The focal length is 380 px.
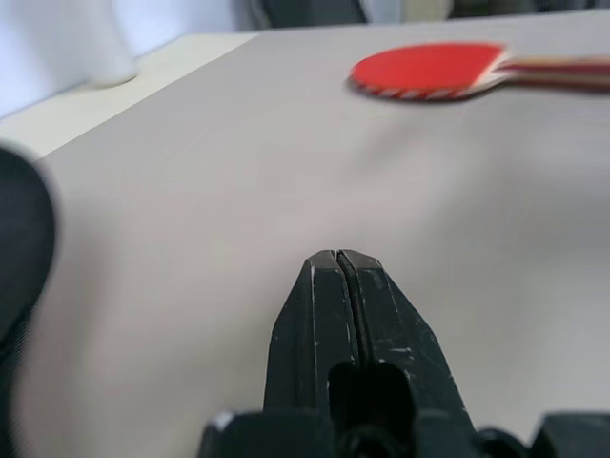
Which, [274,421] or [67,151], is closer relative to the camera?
[274,421]

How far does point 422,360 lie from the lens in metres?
0.06

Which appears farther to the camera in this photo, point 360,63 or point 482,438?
point 360,63

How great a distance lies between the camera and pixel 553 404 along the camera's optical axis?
13.5cm

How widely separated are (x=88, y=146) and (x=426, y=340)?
0.42 m

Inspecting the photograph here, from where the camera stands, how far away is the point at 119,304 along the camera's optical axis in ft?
0.67

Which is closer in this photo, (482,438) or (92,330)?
(482,438)

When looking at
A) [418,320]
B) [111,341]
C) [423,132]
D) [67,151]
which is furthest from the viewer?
[67,151]

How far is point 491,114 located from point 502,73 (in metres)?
0.07

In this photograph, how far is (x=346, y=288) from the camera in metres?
0.07

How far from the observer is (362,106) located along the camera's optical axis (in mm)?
359

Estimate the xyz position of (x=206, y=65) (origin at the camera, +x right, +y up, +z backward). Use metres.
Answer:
(-0.152, 0.255, -0.578)

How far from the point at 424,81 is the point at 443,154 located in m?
0.12

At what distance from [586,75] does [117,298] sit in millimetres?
389

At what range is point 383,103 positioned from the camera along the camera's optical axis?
1.166ft

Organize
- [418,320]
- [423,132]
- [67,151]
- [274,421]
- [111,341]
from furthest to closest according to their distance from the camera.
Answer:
[67,151] > [423,132] > [111,341] > [418,320] > [274,421]

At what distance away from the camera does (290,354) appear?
6.4 cm

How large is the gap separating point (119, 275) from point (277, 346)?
189mm

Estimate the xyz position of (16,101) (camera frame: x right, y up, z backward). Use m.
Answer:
(-0.410, 0.183, -0.530)

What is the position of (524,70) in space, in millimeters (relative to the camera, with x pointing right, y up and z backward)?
(196, 144, -335)

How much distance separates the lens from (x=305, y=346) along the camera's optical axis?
62 mm

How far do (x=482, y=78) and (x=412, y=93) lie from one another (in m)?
0.07

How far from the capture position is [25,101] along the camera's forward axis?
21.23 inches
